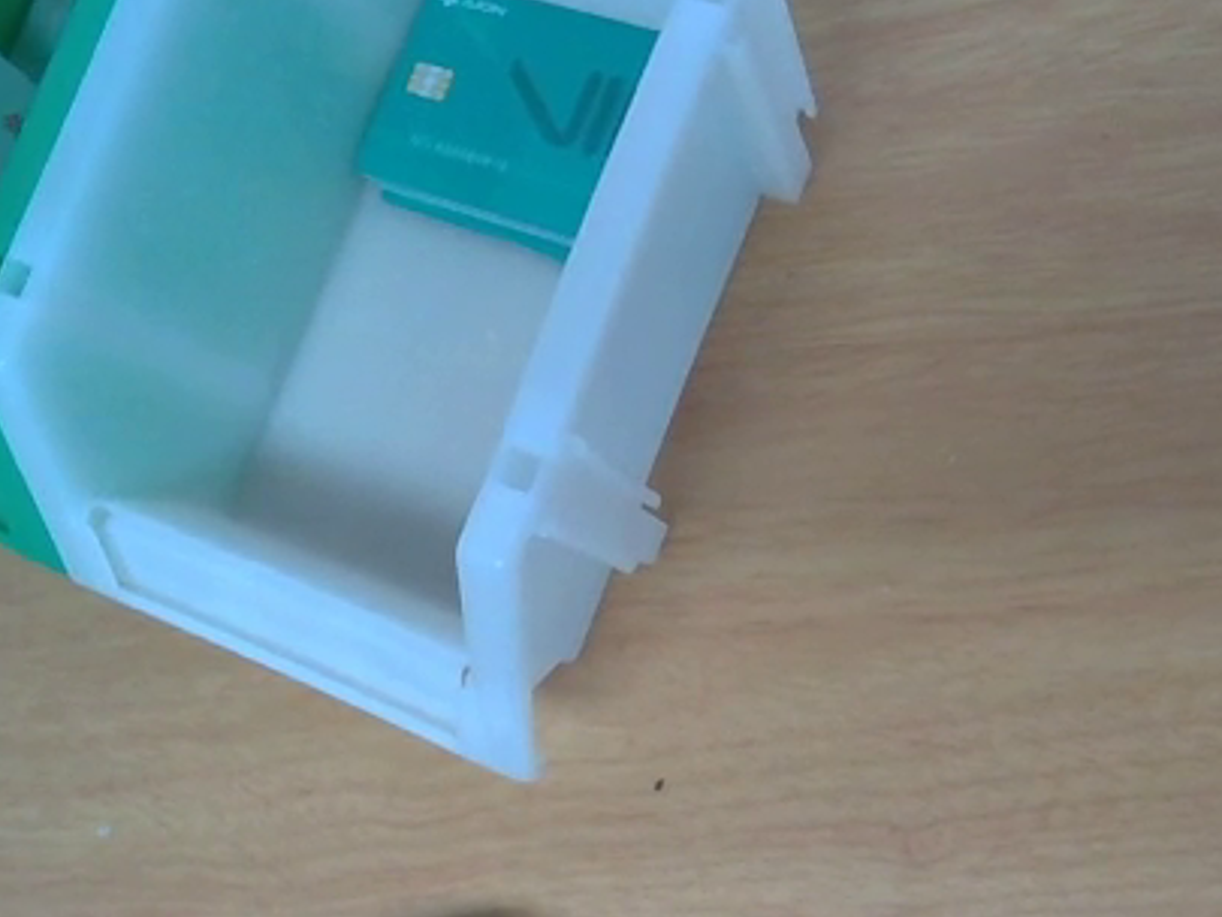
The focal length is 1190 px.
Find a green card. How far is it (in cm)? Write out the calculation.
Location: (508, 95)
Endpoints: (462, 225), (536, 5)
Size in the image = √((536 - 462)² + (225 - 5)²) = 232 px
Real size ≈ 5.6 cm
Depth = focal length × real size / size in the image = 1190 × 5.6 / 232 = 28.7 cm
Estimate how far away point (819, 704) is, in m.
0.260
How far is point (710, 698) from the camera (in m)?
0.265
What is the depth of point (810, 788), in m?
0.258
